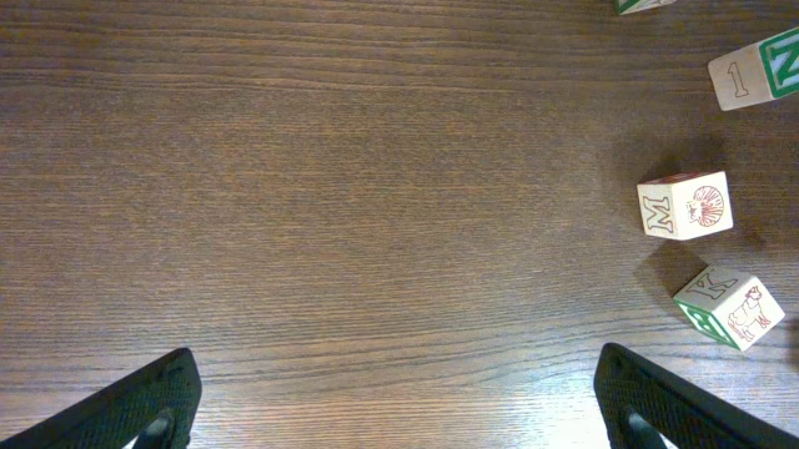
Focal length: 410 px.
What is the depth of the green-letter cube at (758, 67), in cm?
20.8
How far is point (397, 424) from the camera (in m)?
0.24
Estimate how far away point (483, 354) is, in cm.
23.7
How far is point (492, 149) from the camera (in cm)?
22.8
